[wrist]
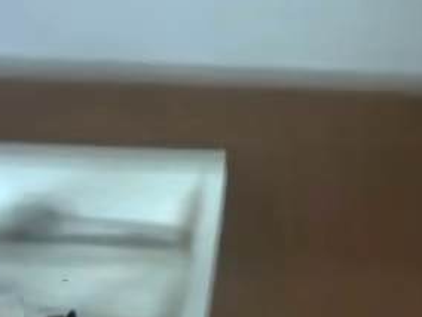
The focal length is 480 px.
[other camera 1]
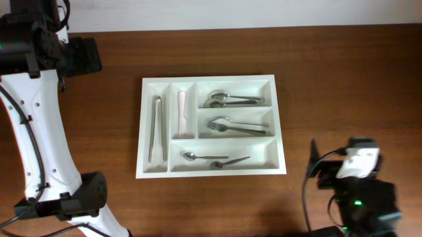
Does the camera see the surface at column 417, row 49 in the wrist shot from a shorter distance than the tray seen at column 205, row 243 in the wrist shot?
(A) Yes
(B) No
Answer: B
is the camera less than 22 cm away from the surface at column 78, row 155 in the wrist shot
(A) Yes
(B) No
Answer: B
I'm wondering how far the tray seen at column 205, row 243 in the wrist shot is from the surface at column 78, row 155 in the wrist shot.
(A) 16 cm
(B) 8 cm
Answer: A
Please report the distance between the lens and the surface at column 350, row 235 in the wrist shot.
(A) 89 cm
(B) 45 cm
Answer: B
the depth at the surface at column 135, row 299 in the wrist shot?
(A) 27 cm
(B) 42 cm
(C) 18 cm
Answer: B
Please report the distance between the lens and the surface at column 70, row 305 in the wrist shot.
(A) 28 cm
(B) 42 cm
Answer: B
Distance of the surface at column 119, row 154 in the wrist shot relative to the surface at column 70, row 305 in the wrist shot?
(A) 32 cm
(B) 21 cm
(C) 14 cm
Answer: C
